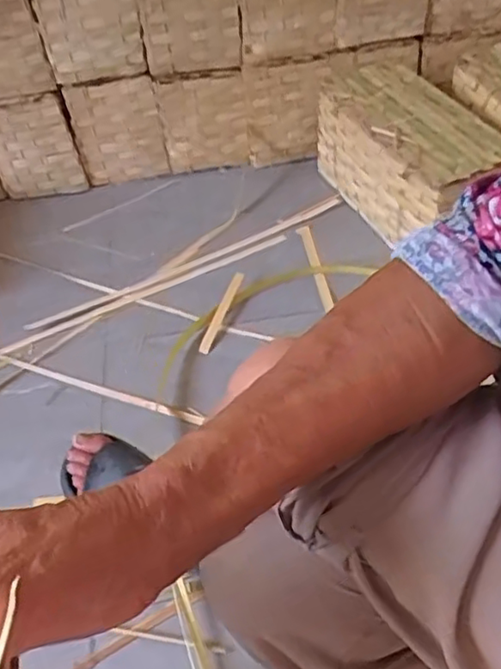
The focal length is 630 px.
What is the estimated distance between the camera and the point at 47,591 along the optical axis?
213mm

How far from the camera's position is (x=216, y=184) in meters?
1.378

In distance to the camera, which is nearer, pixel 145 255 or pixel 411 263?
pixel 411 263

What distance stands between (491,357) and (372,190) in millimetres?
880

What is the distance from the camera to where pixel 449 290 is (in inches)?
11.10

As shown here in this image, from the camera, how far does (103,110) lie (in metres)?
1.333

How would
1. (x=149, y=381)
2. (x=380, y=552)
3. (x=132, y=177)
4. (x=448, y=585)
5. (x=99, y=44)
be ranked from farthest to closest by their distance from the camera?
(x=132, y=177) > (x=99, y=44) > (x=149, y=381) > (x=380, y=552) > (x=448, y=585)

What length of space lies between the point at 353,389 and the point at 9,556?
0.151 meters

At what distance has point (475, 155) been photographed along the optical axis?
989 millimetres

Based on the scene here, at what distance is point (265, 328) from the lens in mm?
1065

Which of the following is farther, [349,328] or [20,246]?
[20,246]

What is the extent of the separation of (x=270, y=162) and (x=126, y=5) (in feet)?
1.291

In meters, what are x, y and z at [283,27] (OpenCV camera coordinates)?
(0.061, -0.561, 1.203)

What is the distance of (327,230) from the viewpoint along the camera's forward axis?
3.999 ft

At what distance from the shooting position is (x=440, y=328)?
0.280 meters

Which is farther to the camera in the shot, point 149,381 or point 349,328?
point 149,381

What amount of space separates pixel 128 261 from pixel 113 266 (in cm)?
2.9

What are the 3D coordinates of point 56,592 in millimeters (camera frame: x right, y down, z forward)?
(-68, 91, 215)

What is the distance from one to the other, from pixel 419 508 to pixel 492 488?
0.113ft

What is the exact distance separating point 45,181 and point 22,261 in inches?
9.09

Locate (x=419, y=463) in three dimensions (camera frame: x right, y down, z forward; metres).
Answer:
(0.082, 0.062, 0.296)

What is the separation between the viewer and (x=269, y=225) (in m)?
1.274

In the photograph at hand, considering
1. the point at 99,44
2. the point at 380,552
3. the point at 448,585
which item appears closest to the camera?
the point at 448,585
